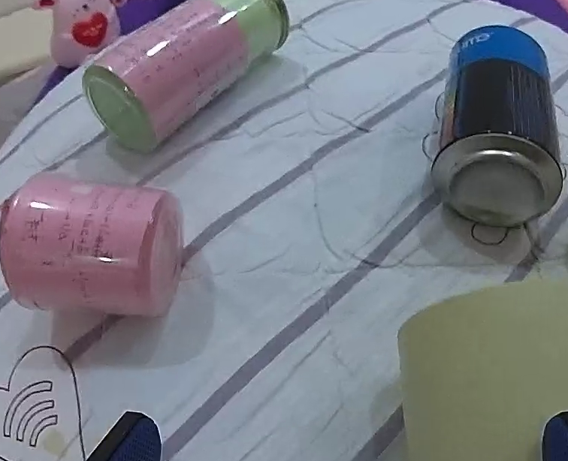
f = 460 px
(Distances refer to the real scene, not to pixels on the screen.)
Please determine how far apart the spot at [159, 309] and the spot at [237, 382] are.
Answer:
Best guess: 47 mm.
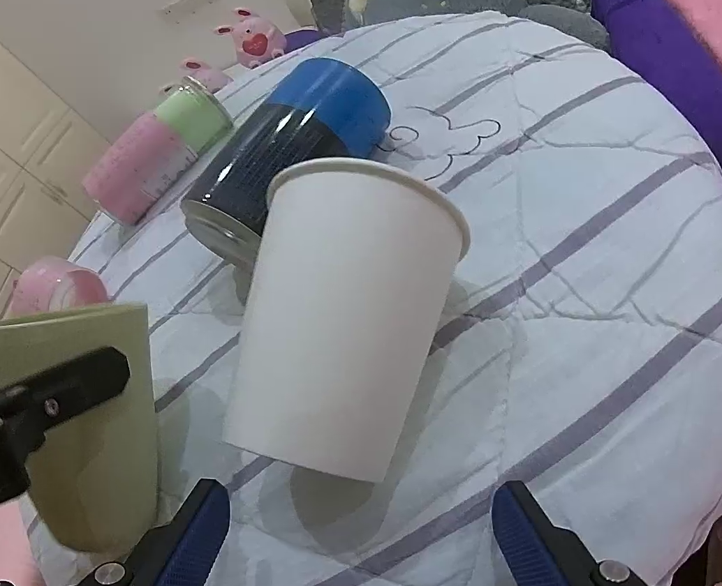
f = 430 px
Please determine how far apart the spot at [667, 177] and the spot at [244, 536] are.
Answer:
Best guess: 238 mm.
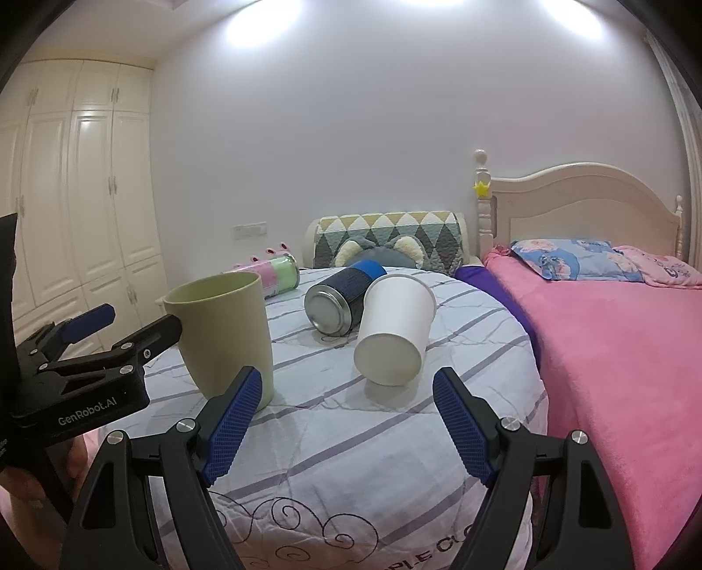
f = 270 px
Please determine how far apart the spot at [302, 145] and the spot at [507, 311] are.
Answer:
Best guess: 1333 mm.
